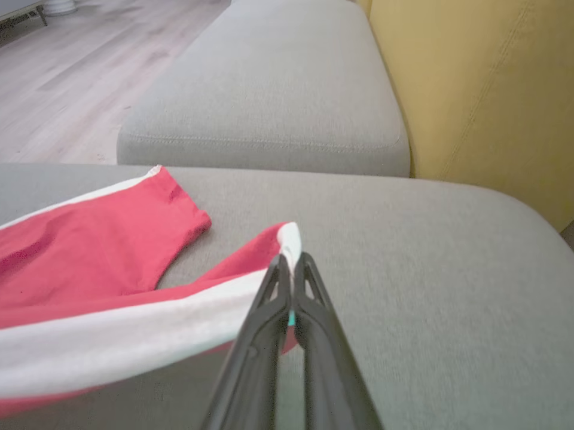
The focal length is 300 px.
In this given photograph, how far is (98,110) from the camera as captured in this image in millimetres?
1310

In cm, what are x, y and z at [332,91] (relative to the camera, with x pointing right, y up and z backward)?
(9.1, 24.9, -61.4)

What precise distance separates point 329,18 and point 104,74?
4.106 feet

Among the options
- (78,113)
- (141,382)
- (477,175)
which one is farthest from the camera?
(78,113)

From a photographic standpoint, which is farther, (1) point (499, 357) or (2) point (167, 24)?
(2) point (167, 24)

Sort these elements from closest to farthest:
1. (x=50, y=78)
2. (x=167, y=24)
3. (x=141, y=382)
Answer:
(x=141, y=382)
(x=50, y=78)
(x=167, y=24)

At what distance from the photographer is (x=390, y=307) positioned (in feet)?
0.856

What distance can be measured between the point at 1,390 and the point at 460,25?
0.648 meters

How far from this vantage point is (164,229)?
0.314 metres

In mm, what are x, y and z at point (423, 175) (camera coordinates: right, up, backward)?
(248, 71, -543)

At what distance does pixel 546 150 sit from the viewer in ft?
1.404

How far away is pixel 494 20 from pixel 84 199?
548 millimetres

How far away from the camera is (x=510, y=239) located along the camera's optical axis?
0.333 meters

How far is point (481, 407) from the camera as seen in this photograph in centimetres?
20.2

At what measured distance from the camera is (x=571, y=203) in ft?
1.593

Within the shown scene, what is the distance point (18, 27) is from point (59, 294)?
3.244 metres

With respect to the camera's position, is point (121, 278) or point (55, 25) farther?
point (55, 25)

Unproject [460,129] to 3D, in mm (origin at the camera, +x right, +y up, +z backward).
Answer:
(265, 131, -458)

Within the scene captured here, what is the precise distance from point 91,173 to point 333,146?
371 millimetres

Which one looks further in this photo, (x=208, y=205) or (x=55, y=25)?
(x=55, y=25)

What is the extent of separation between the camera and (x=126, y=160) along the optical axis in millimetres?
557

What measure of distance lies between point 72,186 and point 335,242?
34.0cm

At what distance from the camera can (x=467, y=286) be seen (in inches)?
11.00
